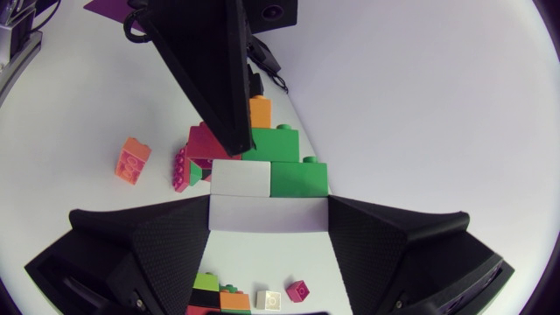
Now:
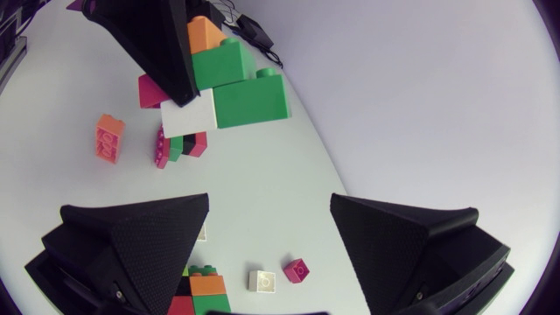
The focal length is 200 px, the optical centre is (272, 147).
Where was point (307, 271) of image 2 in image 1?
[307, 292]
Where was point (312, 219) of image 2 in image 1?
[312, 243]
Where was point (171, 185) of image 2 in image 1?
hidden
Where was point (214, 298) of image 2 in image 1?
[239, 312]
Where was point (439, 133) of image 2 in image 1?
[435, 166]
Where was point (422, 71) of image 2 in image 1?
[422, 106]
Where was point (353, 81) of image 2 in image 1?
[357, 113]
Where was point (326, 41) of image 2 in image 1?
[333, 70]
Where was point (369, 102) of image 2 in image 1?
[370, 134]
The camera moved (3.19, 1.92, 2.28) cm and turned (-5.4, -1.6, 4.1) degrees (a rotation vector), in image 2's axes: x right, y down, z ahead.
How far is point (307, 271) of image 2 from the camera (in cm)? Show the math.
Same point in image 1: (307, 292)
Lens distortion: too large to triangulate
Estimated depth ≈ 28.4 cm
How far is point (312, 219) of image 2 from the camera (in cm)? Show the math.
Same point in image 1: (312, 243)
Lens distortion: too large to triangulate
Estimated depth ≈ 41.1 cm
